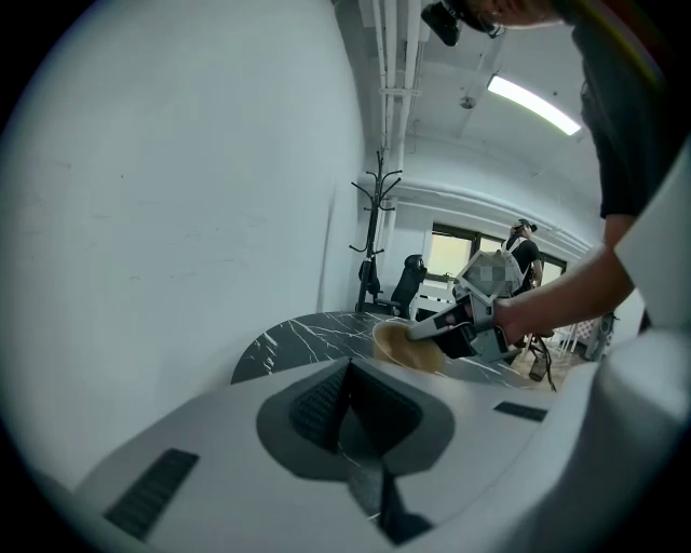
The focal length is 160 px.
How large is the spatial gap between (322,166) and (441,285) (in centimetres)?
249.7

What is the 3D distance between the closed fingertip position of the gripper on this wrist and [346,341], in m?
0.395

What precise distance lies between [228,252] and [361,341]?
0.482m

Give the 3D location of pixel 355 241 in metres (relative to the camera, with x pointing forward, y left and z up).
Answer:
(2.387, -0.179, 0.518)

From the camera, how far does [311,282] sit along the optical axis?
1.072 metres

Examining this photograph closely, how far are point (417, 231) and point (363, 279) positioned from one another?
5.365ft

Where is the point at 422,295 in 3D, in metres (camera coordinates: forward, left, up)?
(1.627, -0.839, -0.205)

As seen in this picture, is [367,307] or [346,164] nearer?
[346,164]

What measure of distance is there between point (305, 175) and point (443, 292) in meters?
1.471

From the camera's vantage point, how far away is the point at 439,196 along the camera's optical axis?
178.0 cm

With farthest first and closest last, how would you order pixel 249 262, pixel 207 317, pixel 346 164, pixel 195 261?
pixel 346 164 → pixel 249 262 → pixel 207 317 → pixel 195 261

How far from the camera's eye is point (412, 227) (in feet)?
7.439

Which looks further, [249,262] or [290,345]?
[249,262]

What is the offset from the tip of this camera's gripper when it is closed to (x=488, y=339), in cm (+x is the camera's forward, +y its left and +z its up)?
(7.0, -20.0, -3.8)

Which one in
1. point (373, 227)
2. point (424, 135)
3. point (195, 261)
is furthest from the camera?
point (424, 135)

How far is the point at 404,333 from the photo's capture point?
272 millimetres

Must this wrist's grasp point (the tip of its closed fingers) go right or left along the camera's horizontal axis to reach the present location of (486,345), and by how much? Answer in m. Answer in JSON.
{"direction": "right", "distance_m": 0.198}

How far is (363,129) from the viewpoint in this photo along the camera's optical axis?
172.9cm

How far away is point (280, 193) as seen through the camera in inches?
23.35

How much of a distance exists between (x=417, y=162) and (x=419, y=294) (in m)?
1.978

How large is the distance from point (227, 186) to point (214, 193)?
49 millimetres

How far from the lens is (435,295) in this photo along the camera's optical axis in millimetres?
1429

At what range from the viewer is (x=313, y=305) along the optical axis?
115.9cm

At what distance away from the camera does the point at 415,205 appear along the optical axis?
2.190m

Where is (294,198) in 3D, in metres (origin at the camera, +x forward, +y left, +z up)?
(0.695, 0.228, 0.361)

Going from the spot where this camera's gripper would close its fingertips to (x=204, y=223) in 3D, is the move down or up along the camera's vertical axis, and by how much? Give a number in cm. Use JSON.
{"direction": "up", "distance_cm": 18.5}
